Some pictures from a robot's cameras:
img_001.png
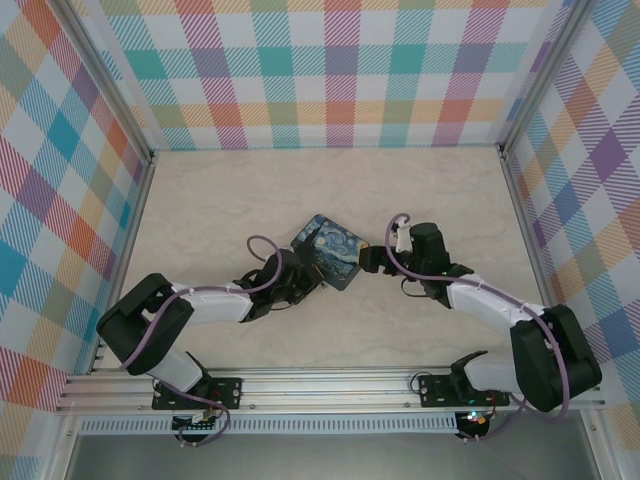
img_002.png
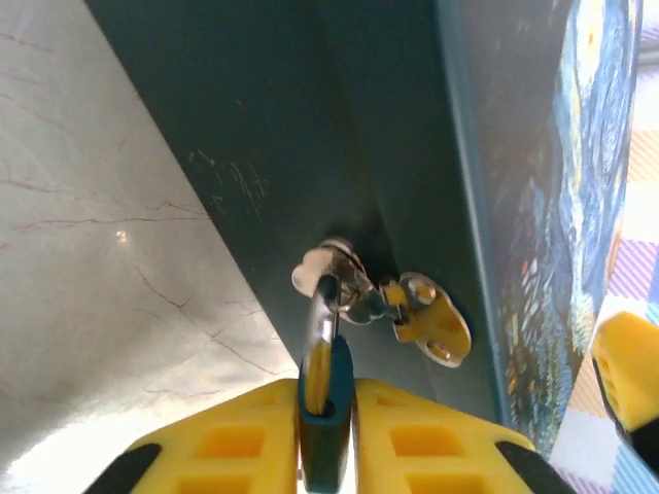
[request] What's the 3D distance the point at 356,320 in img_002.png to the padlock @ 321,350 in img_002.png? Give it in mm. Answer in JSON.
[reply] {"answer_mm": 13}
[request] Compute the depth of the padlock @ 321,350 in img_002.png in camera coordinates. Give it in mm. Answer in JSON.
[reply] {"answer_mm": 72}
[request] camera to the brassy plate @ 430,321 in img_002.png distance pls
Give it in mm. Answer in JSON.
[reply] {"answer_mm": 69}
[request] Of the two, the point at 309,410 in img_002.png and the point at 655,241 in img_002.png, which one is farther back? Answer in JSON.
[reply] {"answer": "point at 655,241 in img_002.png"}
